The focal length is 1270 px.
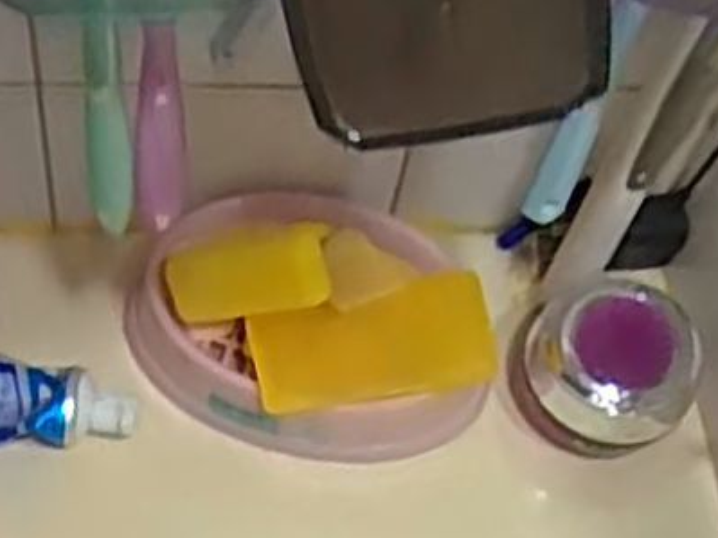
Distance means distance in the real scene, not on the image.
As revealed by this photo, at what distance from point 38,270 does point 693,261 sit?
0.969ft

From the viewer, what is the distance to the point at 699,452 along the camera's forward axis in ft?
1.810

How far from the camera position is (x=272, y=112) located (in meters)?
0.522

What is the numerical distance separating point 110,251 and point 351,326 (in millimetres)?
134

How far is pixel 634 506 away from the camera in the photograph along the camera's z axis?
1.749 feet

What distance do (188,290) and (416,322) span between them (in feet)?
0.300

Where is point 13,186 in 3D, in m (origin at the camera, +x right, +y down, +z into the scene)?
(-0.162, -0.039, 0.588)

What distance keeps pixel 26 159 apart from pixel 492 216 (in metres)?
0.215

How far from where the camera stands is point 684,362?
1.684 feet

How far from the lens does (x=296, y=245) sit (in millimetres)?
480

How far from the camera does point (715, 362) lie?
1.945 feet

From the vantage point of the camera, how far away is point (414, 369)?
498 millimetres

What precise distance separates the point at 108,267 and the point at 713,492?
0.275m

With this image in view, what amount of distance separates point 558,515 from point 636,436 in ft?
0.148

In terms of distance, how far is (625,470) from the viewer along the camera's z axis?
1.786 feet

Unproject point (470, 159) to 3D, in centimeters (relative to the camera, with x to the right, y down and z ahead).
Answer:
(4.8, -4.7, 56.6)

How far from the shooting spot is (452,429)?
0.536 m

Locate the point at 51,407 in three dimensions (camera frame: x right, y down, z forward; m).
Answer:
(-0.122, 0.055, 0.495)
